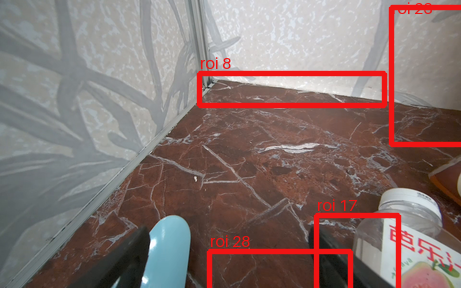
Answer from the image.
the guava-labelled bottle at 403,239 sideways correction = 13.5 centimeters to the right.
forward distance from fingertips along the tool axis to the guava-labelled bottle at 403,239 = 1.7 centimeters.
